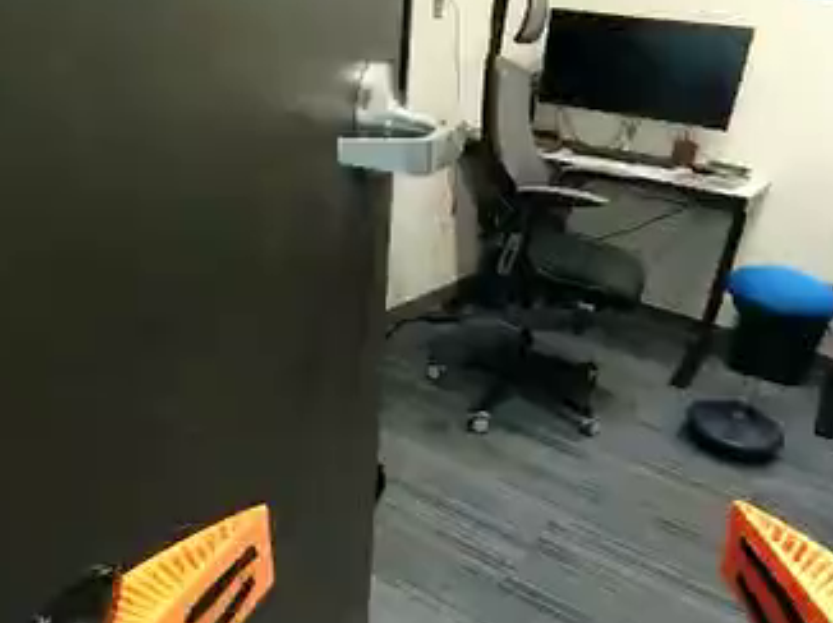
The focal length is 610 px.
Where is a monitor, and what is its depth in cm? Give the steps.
Location: (622, 65)
Edge pixels: (547, 50), (739, 80)
Span in pixels = sqrt((739 - 547)**2 + (80 - 50)**2) = 194 px
True span ~ 78.0 cm
Distance from the camera = focal length * true span / span in pixels = 610 * 78.0 / 194 = 245.3 cm
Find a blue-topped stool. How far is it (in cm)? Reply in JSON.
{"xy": [785, 307], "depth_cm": 170.2}
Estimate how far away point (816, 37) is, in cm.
225.6
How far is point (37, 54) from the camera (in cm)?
18.8
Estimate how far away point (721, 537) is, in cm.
163.9
